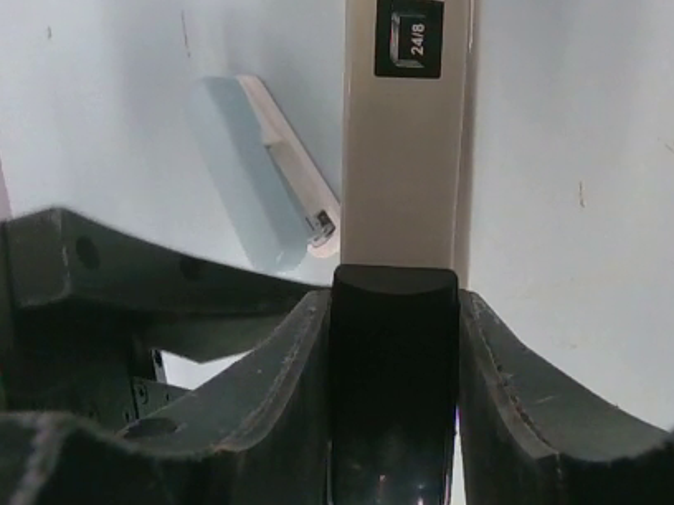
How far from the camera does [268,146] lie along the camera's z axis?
0.323m

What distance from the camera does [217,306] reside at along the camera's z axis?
0.195m

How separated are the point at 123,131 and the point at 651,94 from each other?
0.337 meters

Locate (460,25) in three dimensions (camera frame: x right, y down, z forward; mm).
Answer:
(24, -45, 125)

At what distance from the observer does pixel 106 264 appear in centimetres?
16.7

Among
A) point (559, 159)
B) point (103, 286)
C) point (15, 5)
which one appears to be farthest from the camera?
point (15, 5)

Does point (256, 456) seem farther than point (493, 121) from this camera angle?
No

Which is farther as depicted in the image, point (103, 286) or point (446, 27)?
point (103, 286)

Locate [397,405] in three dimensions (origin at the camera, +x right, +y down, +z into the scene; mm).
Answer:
(13, 31, 133)

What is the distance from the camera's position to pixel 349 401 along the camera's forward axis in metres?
0.134

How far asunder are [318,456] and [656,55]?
0.188 metres

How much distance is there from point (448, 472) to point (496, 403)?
5.7 centimetres

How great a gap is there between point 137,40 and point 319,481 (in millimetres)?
353

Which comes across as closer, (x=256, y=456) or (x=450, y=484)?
(x=256, y=456)

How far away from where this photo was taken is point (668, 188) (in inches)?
9.05

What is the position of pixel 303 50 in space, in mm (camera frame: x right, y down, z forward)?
(-17, -102, 326)

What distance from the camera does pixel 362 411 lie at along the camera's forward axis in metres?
0.134

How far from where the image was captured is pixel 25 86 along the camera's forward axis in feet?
1.672

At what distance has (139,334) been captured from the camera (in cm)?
18.8

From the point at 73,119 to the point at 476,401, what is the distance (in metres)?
0.444

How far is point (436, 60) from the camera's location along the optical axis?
0.126 m

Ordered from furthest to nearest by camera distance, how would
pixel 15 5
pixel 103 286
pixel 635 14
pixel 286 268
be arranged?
pixel 15 5
pixel 286 268
pixel 635 14
pixel 103 286

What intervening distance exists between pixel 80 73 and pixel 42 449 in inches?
18.44
